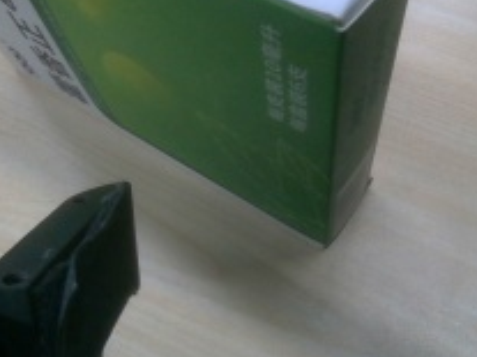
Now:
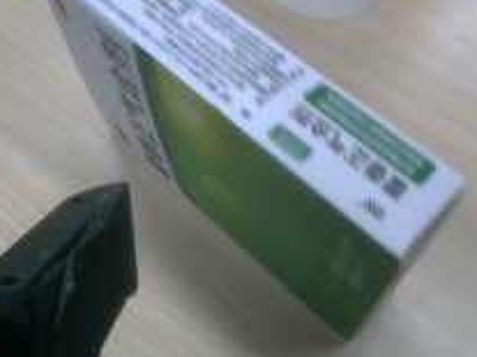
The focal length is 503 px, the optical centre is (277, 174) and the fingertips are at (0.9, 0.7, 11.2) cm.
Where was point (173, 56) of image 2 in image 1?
out of view
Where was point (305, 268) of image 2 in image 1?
[243, 136]
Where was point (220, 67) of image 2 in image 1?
out of view
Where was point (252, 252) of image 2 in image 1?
[188, 159]
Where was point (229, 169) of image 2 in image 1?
[122, 20]
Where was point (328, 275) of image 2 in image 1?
[268, 127]
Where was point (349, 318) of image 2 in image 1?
[315, 200]
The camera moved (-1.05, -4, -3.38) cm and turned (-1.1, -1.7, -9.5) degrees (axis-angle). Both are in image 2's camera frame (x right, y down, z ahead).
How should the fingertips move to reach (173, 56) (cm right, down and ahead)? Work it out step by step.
Same point in image 1: out of view, so can't triangulate
Depth ≈ 13.0 cm
Right of the camera = (x - centre x) × depth / focal length = (173 - 277) × 13.0 / 503 = -2.7 cm
Down from the camera = (y - centre y) × depth / focal length = (56 - 174) × 13.0 / 503 = -3.0 cm
From the fingertips = (right, down, depth) - fingertips = (-2.7, -3.0, 13.0) - (0.9, 0.7, 11.2) = (-3.6, -3.7, 1.8) cm
Between the fingers? no
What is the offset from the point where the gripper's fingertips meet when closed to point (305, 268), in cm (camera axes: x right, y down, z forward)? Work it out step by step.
Same point in image 1: (243, 136)
Lens distortion: small
Without the rotation = (243, 136) rotated by (1.1, 1.7, 9.5) degrees = (265, 123)
Disparity in y = 123 - 268 = -145 px
Pixels from centre = 123 - 174 = -51 px
Depth = (focal length × move down - pixels from centre × move ahead) / disparity = (503 × (-4) - (-51) × (-3.38)) / (-145) = (-2012 - 172.38) / (-145) = -2184.38 / (-145) = 15.1 cm
Right of the camera = (x - centre x) × depth / focal length = (305 - 277) × 15.1 / 503 = 0.8 cm
Down from the camera = (y - centre y) × depth / focal length = (268 - 174) × 15.1 / 503 = 2.8 cm
From the fingertips = (right, down, depth) - fingertips = (0.8, 2.8, 15.1) - (0.9, 0.7, 11.2) = (-0.1, 2.1, 3.9) cm
Between the fingers? no
